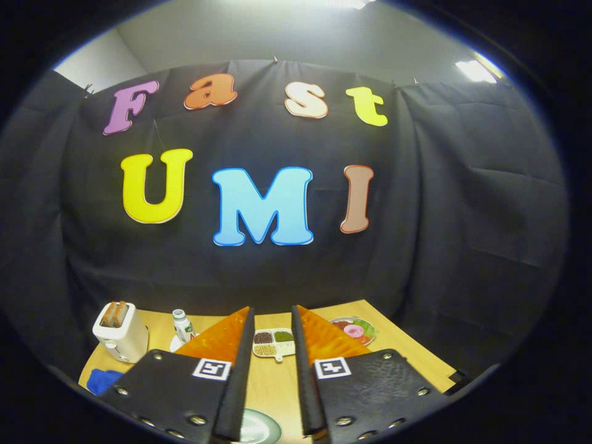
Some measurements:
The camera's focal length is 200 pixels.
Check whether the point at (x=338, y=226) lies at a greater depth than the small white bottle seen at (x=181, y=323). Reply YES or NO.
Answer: YES
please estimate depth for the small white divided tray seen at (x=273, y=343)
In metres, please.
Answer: roughly 0.533m
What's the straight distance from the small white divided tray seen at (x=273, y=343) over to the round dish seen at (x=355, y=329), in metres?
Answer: roughly 0.306m
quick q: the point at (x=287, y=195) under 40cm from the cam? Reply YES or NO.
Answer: NO
